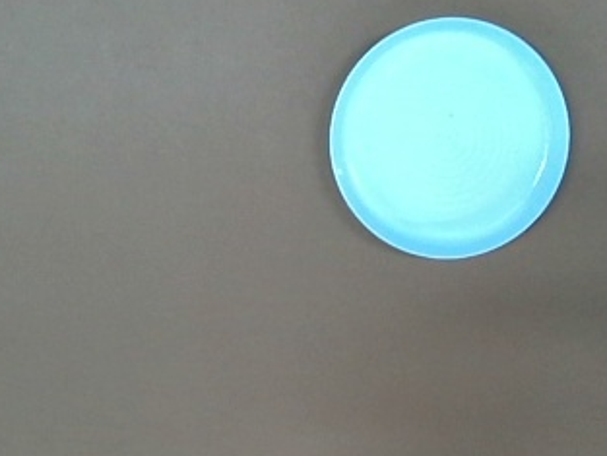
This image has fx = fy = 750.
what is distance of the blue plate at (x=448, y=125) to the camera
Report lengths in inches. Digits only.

23.4

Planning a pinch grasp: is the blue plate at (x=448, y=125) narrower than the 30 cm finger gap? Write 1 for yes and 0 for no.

1

